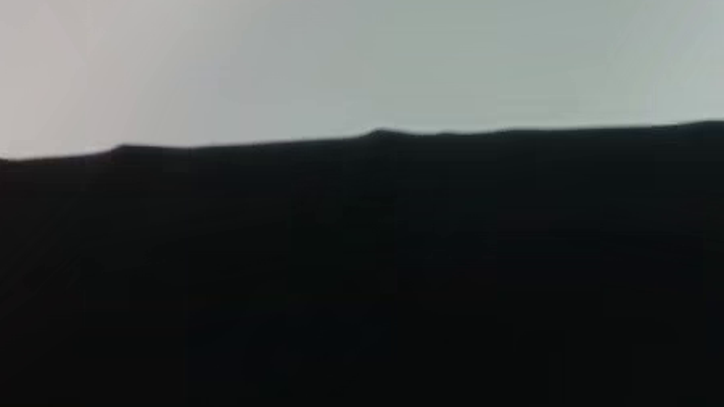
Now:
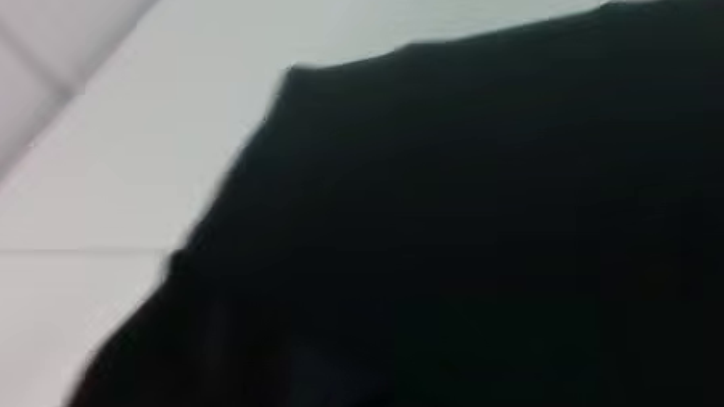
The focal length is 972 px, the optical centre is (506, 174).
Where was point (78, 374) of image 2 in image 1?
out of view
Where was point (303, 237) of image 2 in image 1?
out of view
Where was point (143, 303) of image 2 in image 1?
out of view
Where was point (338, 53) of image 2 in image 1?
[37, 141]
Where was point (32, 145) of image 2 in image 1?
out of view
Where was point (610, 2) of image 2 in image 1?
[382, 130]
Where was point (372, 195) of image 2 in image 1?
[52, 330]
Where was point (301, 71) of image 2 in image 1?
out of view
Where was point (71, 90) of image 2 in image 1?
out of view
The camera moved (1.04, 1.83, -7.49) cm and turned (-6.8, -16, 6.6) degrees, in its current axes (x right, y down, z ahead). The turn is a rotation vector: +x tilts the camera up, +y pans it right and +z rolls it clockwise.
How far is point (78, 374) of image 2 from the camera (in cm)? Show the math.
In image 1: out of view, so can't triangulate
Depth ≈ 57.2 cm
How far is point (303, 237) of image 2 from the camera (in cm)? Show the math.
In image 1: out of view, so can't triangulate
Depth ≈ 56.2 cm
